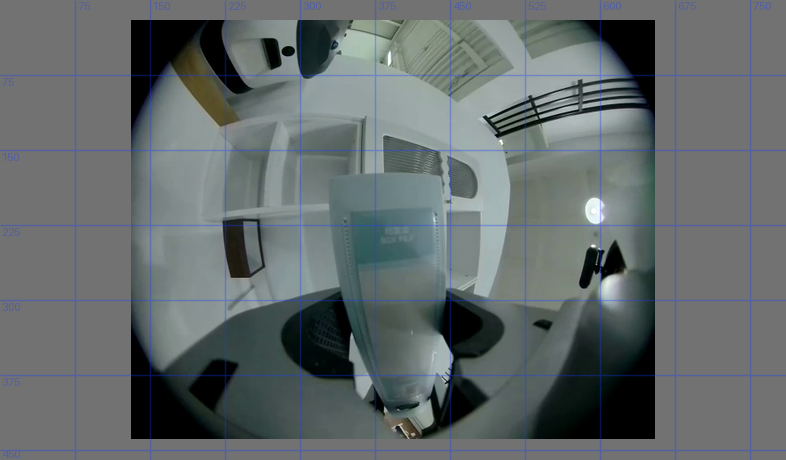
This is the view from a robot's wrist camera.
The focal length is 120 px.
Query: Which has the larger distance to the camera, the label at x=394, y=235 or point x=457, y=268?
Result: Point x=457, y=268
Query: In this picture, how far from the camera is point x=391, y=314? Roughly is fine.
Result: 8 centimeters
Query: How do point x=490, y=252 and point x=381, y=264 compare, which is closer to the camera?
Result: Point x=381, y=264
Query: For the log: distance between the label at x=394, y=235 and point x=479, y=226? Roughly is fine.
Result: 73 centimeters
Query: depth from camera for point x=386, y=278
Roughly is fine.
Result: 8 centimeters
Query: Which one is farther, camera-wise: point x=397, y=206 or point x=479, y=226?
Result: Point x=479, y=226
